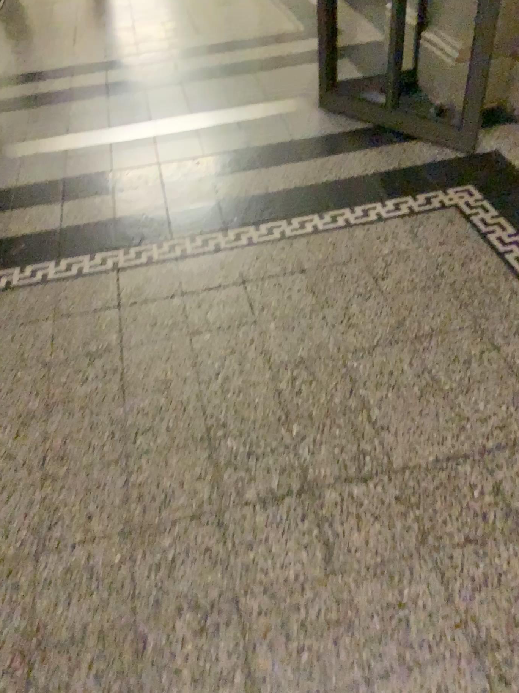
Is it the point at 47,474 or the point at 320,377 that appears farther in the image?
the point at 320,377

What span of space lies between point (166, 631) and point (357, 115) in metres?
2.36

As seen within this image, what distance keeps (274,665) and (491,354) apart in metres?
0.96

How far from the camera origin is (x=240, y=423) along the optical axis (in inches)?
60.0

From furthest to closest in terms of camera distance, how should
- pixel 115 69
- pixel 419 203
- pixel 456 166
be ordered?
1. pixel 115 69
2. pixel 456 166
3. pixel 419 203

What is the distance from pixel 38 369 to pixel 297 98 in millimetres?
2002

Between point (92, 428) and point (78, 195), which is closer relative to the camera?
point (92, 428)

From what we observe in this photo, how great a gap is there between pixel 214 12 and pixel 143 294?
10.1 feet

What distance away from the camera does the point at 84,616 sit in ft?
3.94

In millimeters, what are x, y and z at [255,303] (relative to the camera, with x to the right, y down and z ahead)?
(-14, -132, 1848)

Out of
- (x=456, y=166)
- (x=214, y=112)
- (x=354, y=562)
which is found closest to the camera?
(x=354, y=562)

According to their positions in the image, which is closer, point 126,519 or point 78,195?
point 126,519

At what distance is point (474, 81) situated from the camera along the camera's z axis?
8.12 ft

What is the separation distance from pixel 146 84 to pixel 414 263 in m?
2.15

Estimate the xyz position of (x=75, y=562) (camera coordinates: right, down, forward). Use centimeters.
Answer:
(-39, 45, 128)

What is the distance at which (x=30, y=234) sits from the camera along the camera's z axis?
2.26 meters

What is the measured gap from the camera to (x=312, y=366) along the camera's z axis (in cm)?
164

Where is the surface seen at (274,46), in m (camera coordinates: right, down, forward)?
(0.09, -1.78, 3.56)

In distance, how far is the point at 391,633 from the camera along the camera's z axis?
1125mm

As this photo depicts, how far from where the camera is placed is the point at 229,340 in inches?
68.5

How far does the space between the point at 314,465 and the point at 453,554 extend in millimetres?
352

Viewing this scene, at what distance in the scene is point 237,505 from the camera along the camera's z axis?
1350 millimetres

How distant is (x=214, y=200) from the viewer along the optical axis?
91.2 inches
